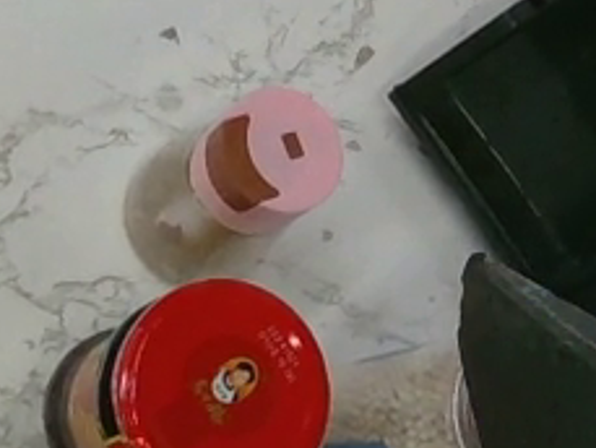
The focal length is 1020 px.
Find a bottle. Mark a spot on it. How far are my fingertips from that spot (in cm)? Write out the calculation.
Where the fingertips would meet: at (169, 298), depth: about 14.9 cm
Bottle: at (225, 186), depth: about 35.7 cm
Ahead = object depth - fingertip depth = 35.7 - 14.9 = 20.8 cm
Right of the fingertips: about 1.7 cm
Down from the fingertips: about -1.0 cm
Straight-line distance = sqrt(ahead^2 + right^2 + down^2) = sqrt(20.8^2 + 1.7^2 + (-1.0)^2) = 20.9 cm
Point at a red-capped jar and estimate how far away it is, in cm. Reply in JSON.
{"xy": [196, 402], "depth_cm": 29.2}
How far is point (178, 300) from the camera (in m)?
0.300
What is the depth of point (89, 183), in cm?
44.4
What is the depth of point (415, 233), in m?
0.486
